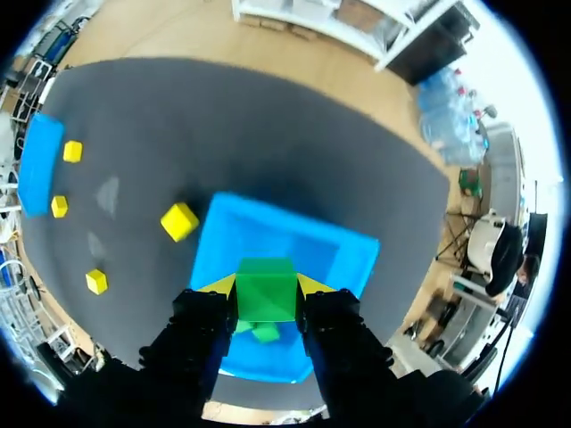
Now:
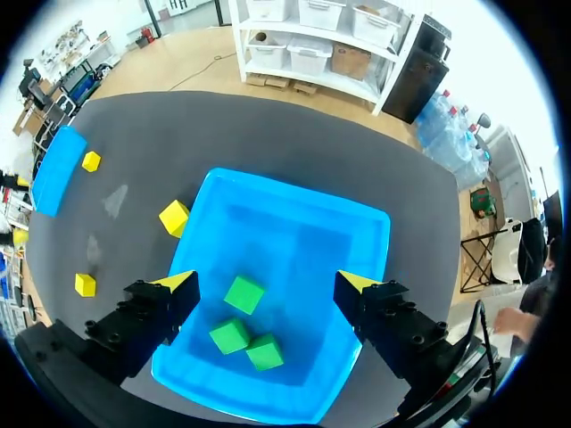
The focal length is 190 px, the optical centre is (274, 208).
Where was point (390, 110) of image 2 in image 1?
[394, 68]
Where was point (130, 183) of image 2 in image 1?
[120, 176]
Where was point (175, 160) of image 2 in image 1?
[166, 151]
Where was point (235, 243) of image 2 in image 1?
[238, 243]
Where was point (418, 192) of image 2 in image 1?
[410, 197]
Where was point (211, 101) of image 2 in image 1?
[201, 72]
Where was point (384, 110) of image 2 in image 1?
[387, 67]
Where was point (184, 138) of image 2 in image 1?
[173, 123]
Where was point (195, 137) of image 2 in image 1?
[186, 122]
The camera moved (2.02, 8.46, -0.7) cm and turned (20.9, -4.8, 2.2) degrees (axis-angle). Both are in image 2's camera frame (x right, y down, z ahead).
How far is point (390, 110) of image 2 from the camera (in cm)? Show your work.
Same point in image 1: (394, 68)
Lens distortion: too large to triangulate
Estimated depth ~ 112.4 cm
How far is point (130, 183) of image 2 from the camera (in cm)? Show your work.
Same point in image 1: (120, 176)
Lens distortion: too large to triangulate
Estimated depth ~ 24.3 cm
